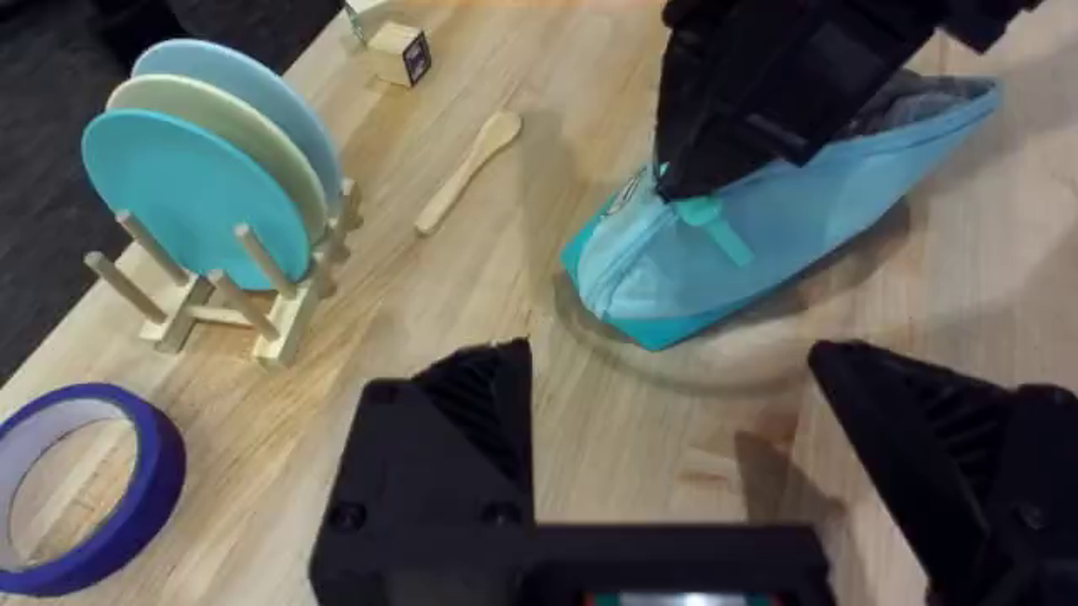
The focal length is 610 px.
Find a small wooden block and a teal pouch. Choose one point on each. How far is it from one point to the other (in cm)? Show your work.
Small wooden block: pixel (398, 51), depth ≈ 42.4 cm
Teal pouch: pixel (676, 261), depth ≈ 27.7 cm
Offset in the image plane ≈ 22.3 cm
Depth offset = 42.4 - 27.7 = 14.7 cm
Straight-line distance = √(offset in the image plane² + depth offset²) = √(22.3² + 14.7²) = 26.7 cm
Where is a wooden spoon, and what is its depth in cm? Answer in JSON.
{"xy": [499, 132], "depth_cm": 41.1}
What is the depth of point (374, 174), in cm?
40.4
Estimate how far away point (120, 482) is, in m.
0.307
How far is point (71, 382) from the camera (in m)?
0.339
